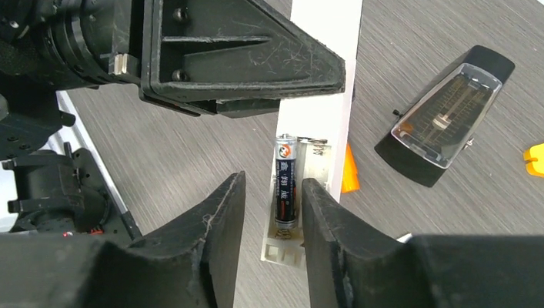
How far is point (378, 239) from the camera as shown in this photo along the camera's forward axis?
79 mm

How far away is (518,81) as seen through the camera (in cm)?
47.3

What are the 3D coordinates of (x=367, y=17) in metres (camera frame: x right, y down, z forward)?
(0.157, -0.225, 0.536)

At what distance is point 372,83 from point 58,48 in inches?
16.51

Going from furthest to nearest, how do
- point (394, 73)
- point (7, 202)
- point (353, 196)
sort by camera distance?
point (394, 73), point (353, 196), point (7, 202)

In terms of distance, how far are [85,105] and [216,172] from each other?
10.30 inches

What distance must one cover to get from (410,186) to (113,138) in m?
0.450

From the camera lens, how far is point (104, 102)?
21.63 inches

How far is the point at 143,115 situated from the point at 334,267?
52.0 centimetres

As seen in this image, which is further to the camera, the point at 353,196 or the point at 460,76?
the point at 353,196

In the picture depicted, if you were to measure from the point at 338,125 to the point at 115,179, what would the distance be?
0.453 m

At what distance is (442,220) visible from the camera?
43.1cm

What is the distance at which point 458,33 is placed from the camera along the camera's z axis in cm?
50.8

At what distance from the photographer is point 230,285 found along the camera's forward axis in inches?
4.59

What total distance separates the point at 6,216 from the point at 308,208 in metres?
0.348

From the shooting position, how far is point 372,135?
47.6 cm

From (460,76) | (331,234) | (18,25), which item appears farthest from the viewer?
(460,76)

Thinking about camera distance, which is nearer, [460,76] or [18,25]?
[18,25]

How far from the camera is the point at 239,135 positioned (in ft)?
1.645

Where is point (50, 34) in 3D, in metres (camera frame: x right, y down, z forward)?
(-0.123, -0.066, 0.184)

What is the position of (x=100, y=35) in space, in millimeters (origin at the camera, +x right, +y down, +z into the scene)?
(-90, -62, 173)

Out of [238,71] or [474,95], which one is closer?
[238,71]

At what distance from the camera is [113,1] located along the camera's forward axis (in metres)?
0.167
